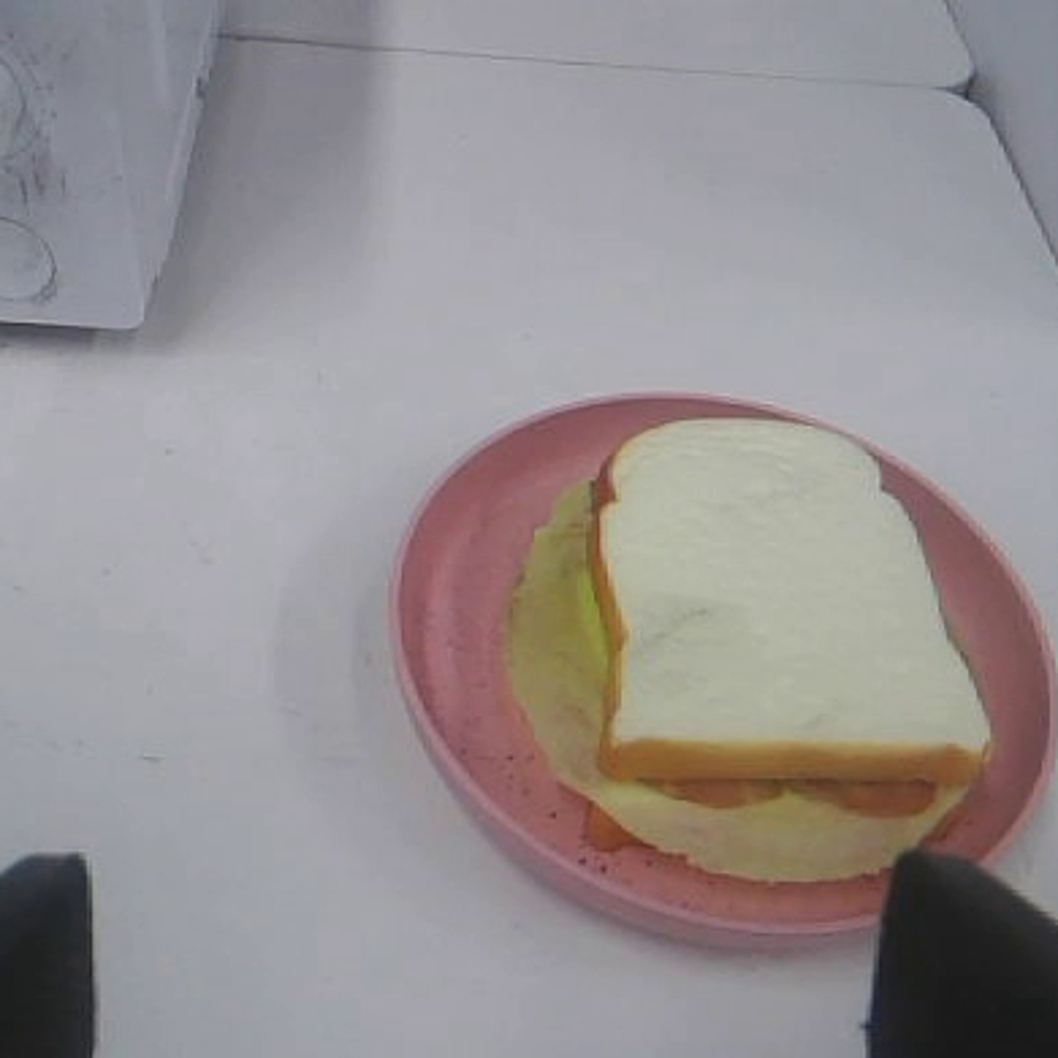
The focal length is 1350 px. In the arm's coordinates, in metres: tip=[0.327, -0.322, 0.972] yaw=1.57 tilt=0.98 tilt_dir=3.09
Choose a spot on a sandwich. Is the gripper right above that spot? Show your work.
Sandwich: pixel (779, 614)
Going straight down, the gripper lands: below the image
Offset right in the image ≈ 0.106 m
Offset up in the image ≈ 0.179 m
Image right, in the arm's axes = (cos(yaw), sin(yaw)) = (cos(1.57), sin(1.57)) = (0.001, 1.000)
Image up, in the arm's axes = (-sin(yaw), cos(yaw)) = (-1.000, 0.001)
Move = offset right × image right + offset up × image up = 0.106 × (0.001, 1.000) + 0.179 × (-1.000, 0.001) = (-0.179, 0.106) m
Goal = tip + move = (0.327, -0.322) + (-0.179, 0.106) = (0.148, -0.216) m
Distance to move = √((-0.179)² + 0.106²) = 0.208 m
Lined up (within 0.02 m)? 0.208 ≥ 0.02, so no
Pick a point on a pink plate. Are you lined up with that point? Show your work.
Pink plate: pixel (467, 655)
Going straight down, the gripper lands: below the image
Offset right in the image ≈ 0.019 m
Offset up in the image ≈ 0.189 m
Image right, in the arm's axes = (cos(yaw), sin(yaw)) = (cos(1.57), sin(1.57)) = (0.001, 1.000)
Image up, in the arm's axes = (-sin(yaw), cos(yaw)) = (-1.000, 0.001)
Move = offset right × image right + offset up × image up = 0.019 × (0.001, 1.000) + 0.189 × (-1.000, 0.001) = (-0.189, 0.019) m
Goal = tip + move = (0.327, -0.322) + (-0.189, 0.019) = (0.138, -0.303) m
Distance to move = √((-0.189)² + 0.019²) = 0.190 m
Lined up (within 0.02 m)? 0.190 ≥ 0.02, so no
